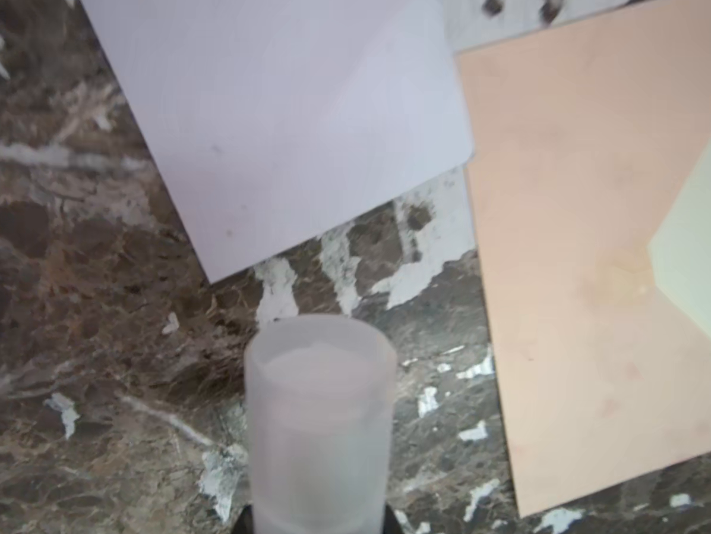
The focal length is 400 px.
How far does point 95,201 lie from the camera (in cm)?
11.6

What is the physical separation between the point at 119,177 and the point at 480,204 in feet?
0.38

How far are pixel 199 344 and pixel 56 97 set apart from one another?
8.0cm

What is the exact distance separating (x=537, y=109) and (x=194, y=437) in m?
0.15

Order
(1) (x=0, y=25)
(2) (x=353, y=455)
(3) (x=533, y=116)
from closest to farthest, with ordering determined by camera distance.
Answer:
(2) (x=353, y=455)
(1) (x=0, y=25)
(3) (x=533, y=116)

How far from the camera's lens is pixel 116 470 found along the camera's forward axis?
12.6 centimetres

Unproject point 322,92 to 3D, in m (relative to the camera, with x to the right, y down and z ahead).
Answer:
(-0.011, -0.049, 0.126)

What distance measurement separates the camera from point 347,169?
0.13 meters

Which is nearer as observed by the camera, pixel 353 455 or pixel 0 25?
pixel 353 455

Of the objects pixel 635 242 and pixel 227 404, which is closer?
pixel 227 404

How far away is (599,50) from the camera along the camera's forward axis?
0.14m

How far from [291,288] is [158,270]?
0.04 meters

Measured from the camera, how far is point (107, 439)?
125mm

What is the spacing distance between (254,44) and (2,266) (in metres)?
0.10

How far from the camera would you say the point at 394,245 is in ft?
0.45

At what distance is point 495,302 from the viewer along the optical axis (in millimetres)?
147

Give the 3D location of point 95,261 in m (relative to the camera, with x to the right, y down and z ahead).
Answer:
(-0.082, -0.001, 0.118)

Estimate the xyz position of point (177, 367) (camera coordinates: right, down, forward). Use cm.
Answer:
(-6.0, 3.2, 12.7)

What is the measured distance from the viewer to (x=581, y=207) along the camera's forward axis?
0.15 meters

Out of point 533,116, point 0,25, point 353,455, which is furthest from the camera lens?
point 533,116

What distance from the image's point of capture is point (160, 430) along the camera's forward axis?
128 millimetres

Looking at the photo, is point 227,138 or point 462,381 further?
point 462,381

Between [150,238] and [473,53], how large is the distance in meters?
0.12
